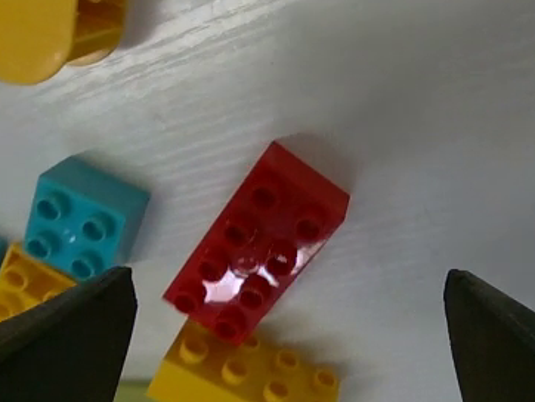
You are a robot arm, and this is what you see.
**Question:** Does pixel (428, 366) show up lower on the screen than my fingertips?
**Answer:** yes

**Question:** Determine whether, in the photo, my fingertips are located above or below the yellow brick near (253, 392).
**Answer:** above

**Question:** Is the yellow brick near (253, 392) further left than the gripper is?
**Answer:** yes

